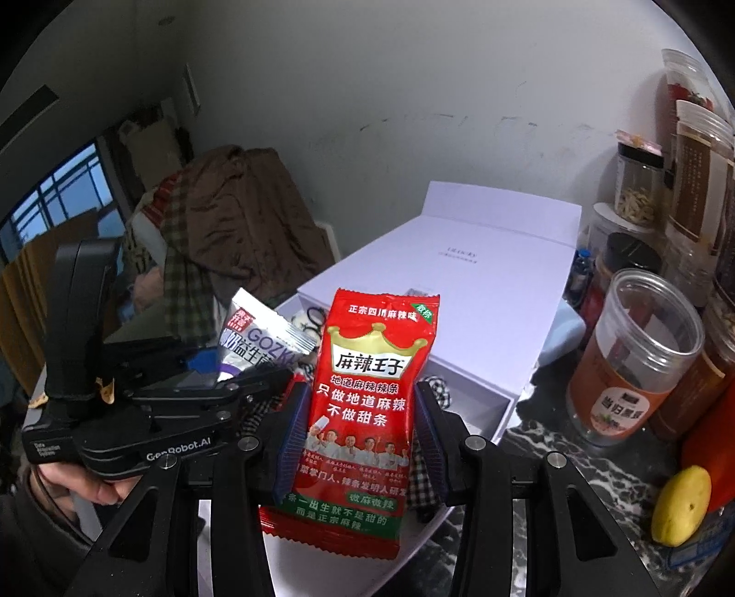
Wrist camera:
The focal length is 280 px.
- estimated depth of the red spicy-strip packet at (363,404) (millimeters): 116
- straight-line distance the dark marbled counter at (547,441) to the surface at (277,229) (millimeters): 748
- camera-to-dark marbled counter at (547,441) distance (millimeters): 167
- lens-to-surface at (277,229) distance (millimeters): 725
